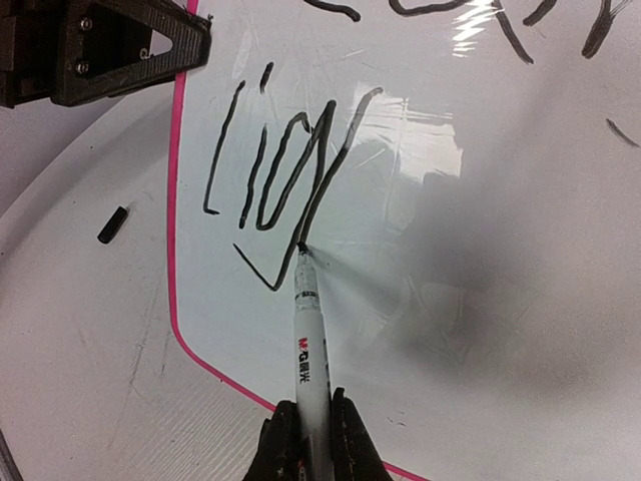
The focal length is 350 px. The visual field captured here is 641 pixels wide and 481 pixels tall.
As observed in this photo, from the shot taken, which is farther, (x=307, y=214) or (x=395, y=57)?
(x=307, y=214)

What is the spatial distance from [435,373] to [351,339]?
0.131 feet

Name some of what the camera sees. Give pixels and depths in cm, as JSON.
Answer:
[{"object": "white marker", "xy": [308, 342], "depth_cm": 9.8}, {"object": "board", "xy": [481, 332], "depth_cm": 11.7}]

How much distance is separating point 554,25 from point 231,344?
205mm

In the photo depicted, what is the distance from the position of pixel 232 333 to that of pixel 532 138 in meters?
0.167

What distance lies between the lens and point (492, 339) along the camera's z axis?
116mm

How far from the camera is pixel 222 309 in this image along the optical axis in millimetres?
178

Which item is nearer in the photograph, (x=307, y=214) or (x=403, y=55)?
(x=403, y=55)

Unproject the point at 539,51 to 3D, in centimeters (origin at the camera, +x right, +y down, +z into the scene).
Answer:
(6.6, -5.5, 7.6)

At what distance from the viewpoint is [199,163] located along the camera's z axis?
14.8 cm

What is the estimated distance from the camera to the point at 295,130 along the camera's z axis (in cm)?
12.1

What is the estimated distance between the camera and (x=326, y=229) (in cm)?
13.1

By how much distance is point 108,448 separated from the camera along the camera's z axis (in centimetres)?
21.3

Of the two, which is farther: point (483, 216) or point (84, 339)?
point (84, 339)

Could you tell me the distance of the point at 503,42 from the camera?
80mm

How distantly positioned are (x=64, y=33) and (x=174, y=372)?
23.9cm

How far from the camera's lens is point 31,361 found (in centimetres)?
25.6

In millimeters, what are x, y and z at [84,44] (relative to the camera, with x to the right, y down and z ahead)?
(-103, -88, 113)
